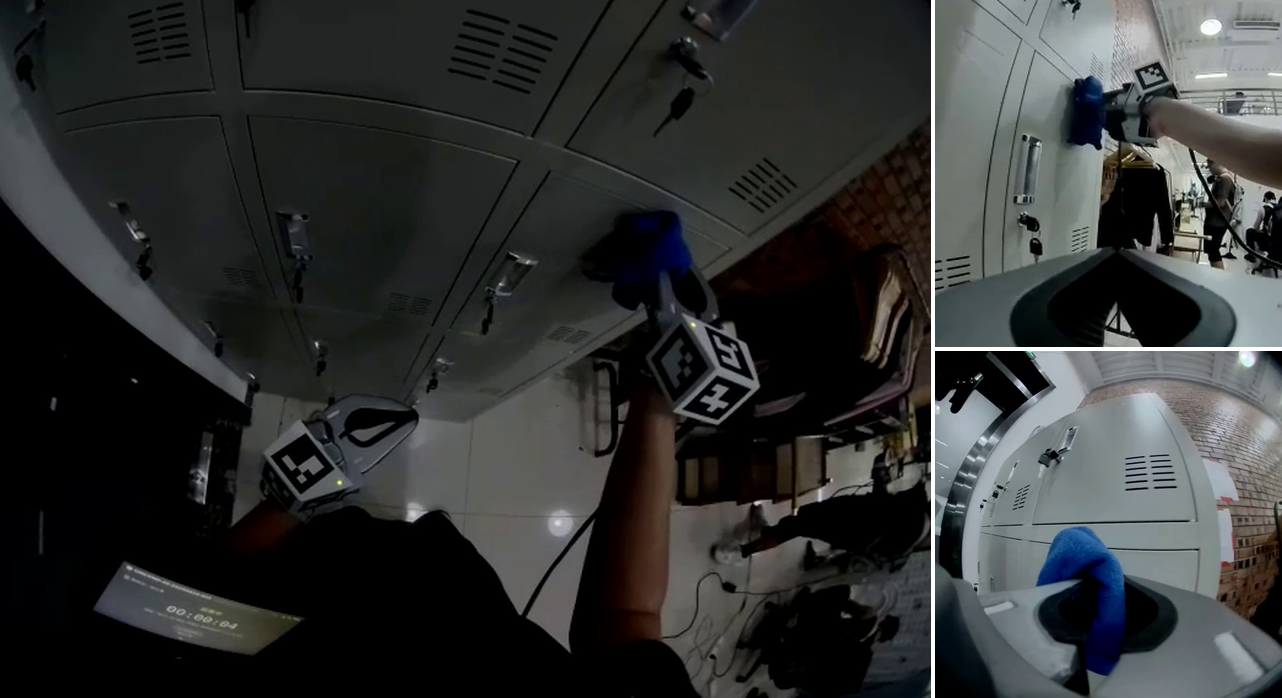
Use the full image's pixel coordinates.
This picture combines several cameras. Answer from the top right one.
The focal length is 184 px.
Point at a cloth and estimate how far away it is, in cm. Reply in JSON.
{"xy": [1087, 112], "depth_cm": 35.8}
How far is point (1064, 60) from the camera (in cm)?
34.8
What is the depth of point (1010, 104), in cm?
23.8
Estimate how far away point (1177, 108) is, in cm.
31.5
